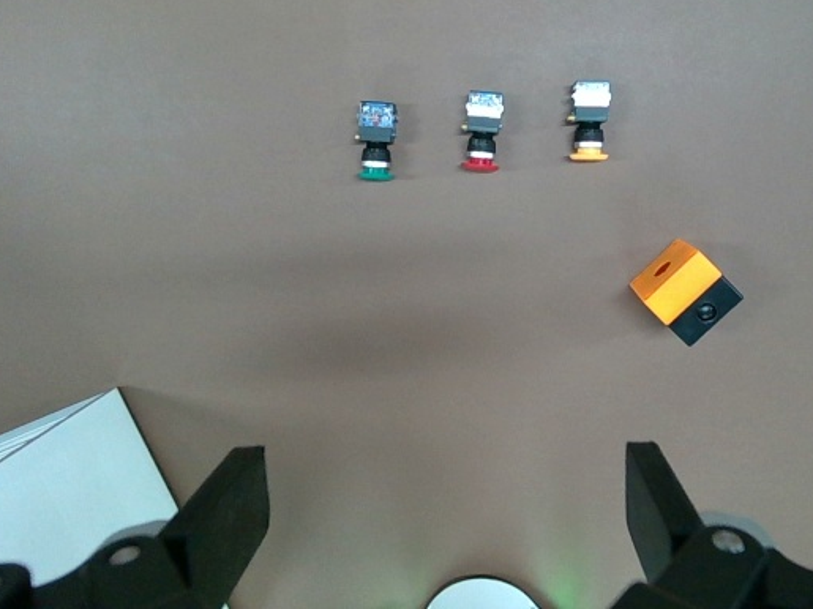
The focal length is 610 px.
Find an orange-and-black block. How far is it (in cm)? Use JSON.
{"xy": [681, 286], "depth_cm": 57.8}
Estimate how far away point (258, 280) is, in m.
0.67
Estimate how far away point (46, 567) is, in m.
0.53
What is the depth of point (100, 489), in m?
0.61
